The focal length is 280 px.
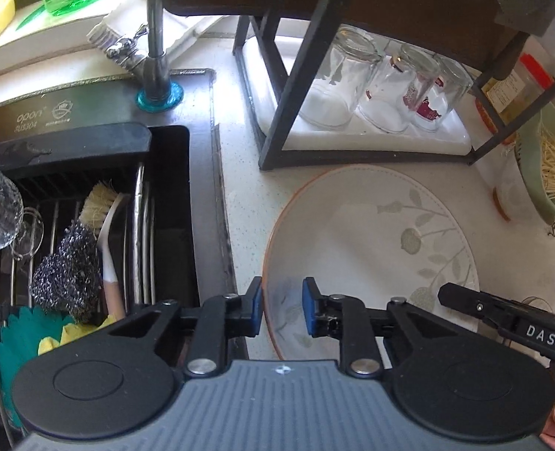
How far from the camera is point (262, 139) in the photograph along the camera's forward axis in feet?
0.723

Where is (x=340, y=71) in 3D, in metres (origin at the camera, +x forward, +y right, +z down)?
(0.208, 0.054, -0.131)

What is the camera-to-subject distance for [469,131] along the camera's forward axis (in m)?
0.341

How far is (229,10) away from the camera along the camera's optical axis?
155mm

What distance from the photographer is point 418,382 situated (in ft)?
0.165

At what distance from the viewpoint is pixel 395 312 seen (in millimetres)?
92

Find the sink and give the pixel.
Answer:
(171, 233)

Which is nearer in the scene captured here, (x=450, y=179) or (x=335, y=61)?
(x=335, y=61)

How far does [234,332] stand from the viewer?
98 millimetres

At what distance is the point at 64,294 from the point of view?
18.8cm

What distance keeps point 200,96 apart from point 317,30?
0.526ft

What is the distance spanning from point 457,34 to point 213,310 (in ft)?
1.009

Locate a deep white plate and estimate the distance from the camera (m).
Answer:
[359, 238], 0.204 m

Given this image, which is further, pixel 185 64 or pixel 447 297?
pixel 185 64

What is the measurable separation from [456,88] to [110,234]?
38.4 centimetres

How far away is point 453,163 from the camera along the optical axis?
0.961 feet

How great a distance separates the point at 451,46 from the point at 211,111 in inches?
9.90

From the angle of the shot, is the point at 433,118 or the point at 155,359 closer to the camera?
the point at 155,359

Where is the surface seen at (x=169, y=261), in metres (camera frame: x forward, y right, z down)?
(0.193, -0.079, 0.027)
